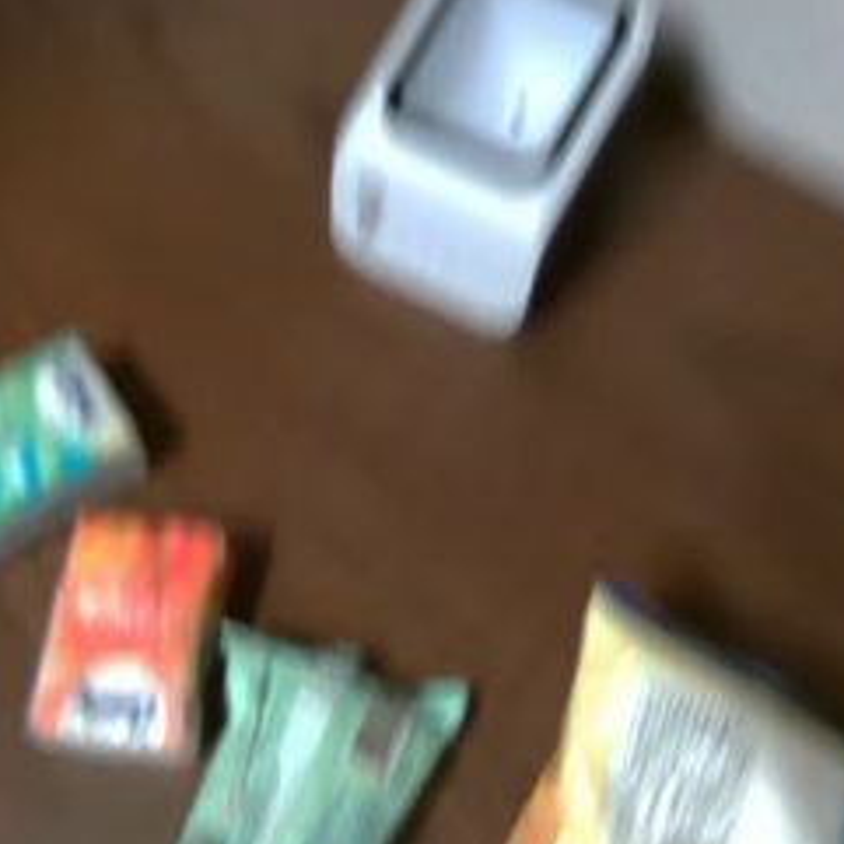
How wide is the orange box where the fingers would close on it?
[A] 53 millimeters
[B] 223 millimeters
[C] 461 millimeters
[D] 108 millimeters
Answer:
[A]
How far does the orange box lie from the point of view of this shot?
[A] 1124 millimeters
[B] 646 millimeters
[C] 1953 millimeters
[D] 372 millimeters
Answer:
[D]
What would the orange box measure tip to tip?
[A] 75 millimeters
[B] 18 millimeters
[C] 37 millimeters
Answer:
[A]
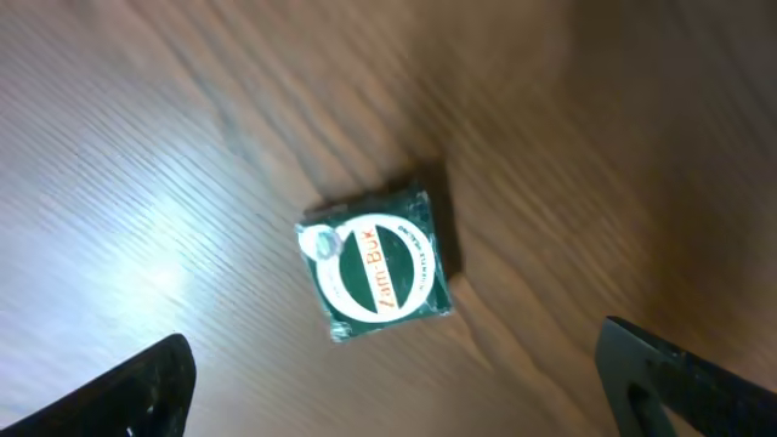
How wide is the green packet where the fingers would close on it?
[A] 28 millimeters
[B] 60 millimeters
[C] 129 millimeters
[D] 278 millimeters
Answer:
[B]
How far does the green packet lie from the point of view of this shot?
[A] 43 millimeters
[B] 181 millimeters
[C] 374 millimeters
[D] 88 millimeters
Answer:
[B]
